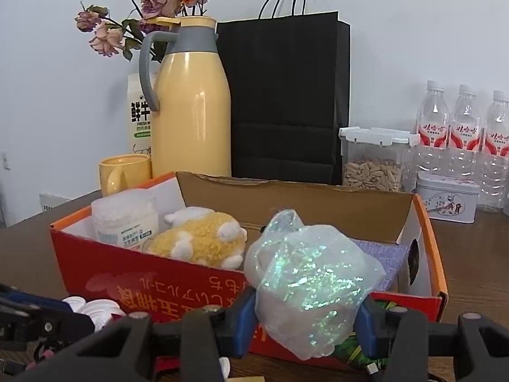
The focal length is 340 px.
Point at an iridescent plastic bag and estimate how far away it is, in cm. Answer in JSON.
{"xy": [310, 276], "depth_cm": 12.3}
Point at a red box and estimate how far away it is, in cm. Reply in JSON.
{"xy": [164, 287], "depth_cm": 22.2}
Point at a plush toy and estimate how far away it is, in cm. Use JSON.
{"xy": [202, 235], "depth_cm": 30.0}
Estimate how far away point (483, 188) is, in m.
0.55
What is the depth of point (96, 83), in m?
0.82
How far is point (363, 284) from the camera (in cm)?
12.5
